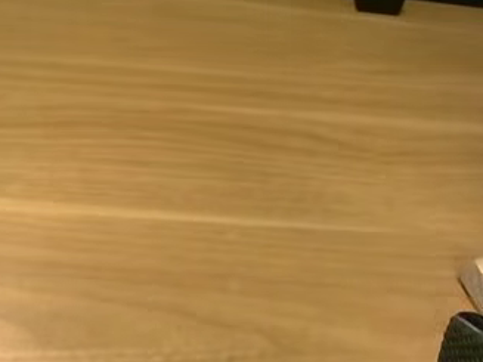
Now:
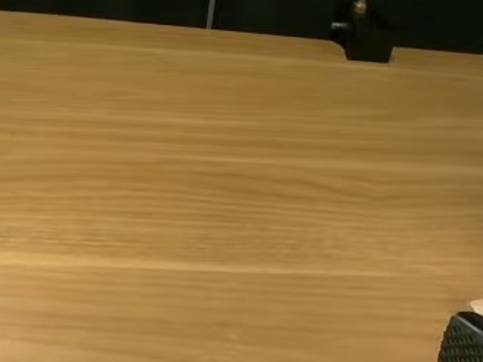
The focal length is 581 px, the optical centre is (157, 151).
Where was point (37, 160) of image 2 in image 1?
[36, 105]
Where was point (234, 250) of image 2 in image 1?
[236, 202]
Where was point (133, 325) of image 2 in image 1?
[132, 275]
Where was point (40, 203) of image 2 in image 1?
[39, 149]
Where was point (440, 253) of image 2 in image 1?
[445, 210]
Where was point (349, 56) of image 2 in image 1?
[359, 8]
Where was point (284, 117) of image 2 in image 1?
[290, 68]
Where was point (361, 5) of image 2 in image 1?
out of view
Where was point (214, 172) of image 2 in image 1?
[218, 122]
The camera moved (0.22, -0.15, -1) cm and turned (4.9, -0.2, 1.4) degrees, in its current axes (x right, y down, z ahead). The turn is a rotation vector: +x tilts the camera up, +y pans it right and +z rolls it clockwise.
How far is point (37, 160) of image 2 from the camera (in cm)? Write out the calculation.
Same point in image 1: (36, 105)
Lens distortion: small
With the camera's turn undone = (36, 105) rotated by (-4.9, 0.2, -1.4) degrees = (38, 158)
Parallax in y = 158 − 160 = -2 px, too small to triangulate
Depth ≈ 38.7 cm
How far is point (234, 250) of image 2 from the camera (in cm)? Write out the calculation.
Same point in image 1: (236, 202)
Lens distortion: small
With the camera's turn undone = (236, 202) rotated by (-4.9, 0.2, -1.4) degrees = (241, 251)
Parallax in x = 241 − 234 = 7 px, too small to triangulate
Depth ≈ 33.4 cm
